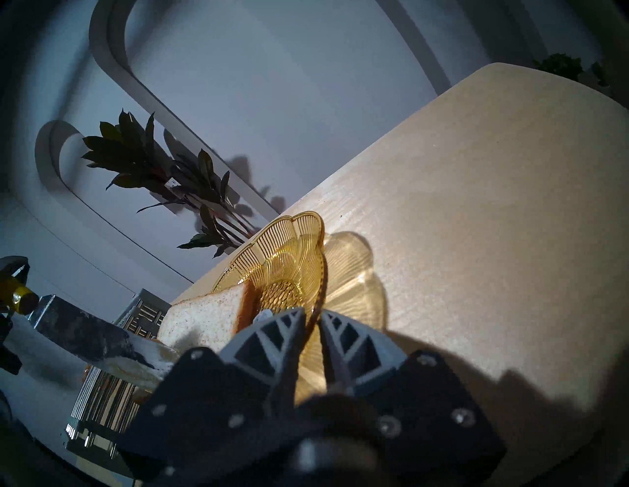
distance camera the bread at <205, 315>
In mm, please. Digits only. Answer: 208
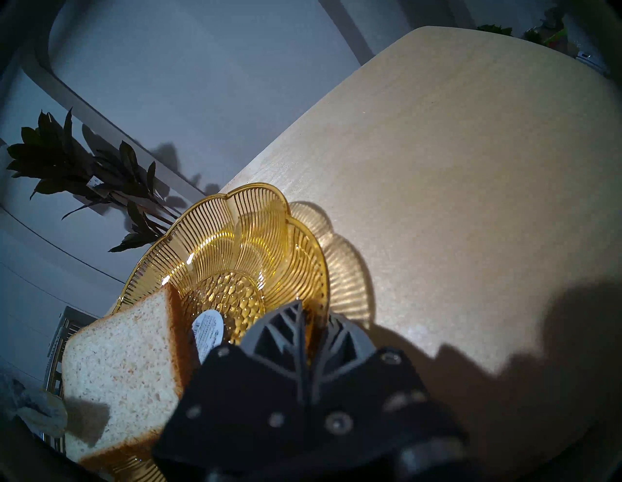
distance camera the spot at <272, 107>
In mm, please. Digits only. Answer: 1385
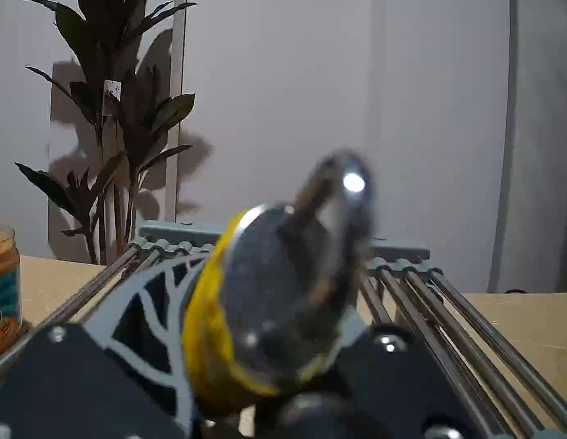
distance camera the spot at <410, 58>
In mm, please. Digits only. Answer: 1444
